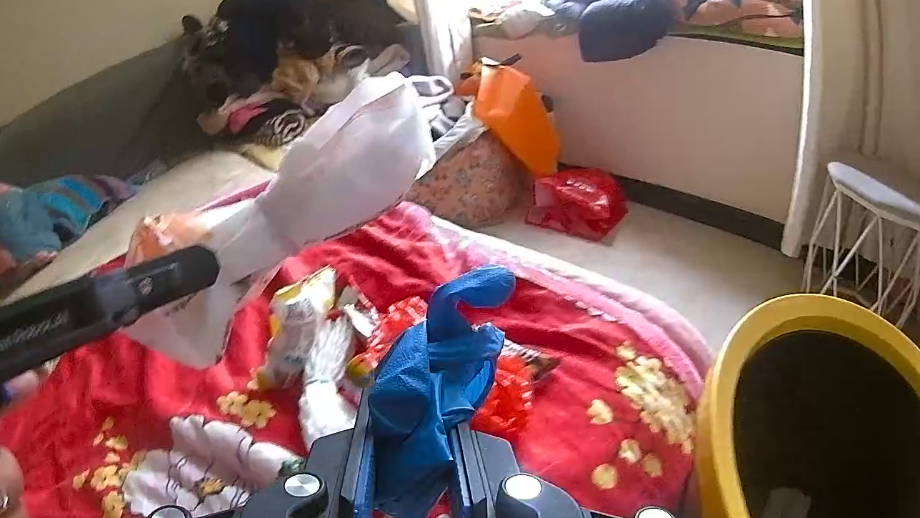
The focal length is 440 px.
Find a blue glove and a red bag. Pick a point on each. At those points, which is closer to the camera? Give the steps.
Blue glove: pixel (436, 377), depth ≈ 10.8 cm
Red bag: pixel (583, 203), depth ≈ 139.1 cm
Depths: 10.8 < 139.1
Answer: blue glove
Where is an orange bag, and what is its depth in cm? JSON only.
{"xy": [507, 103], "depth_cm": 140.4}
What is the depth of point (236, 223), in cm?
18.2
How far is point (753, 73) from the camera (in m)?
0.883
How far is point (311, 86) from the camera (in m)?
1.609
